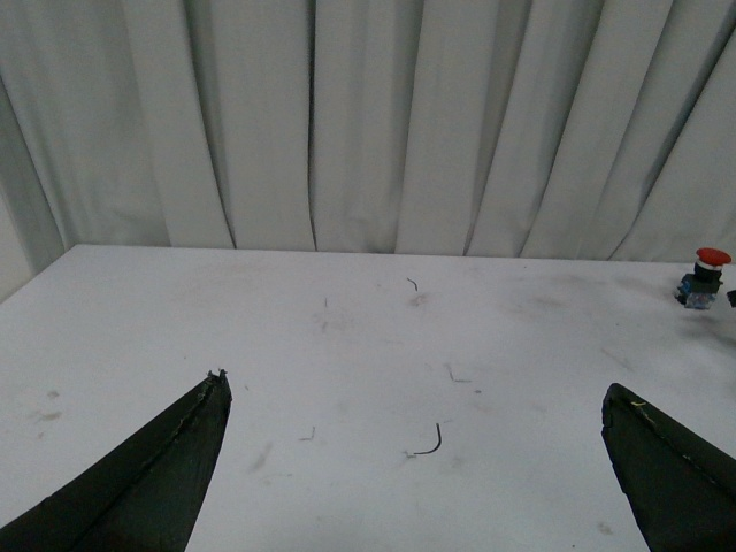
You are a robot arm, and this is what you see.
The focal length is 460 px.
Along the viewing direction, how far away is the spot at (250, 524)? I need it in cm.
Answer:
33.3 cm
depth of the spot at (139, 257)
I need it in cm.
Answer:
66.9 cm
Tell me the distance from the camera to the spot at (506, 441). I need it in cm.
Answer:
40.8 cm
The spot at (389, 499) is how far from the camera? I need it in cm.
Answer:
35.5 cm
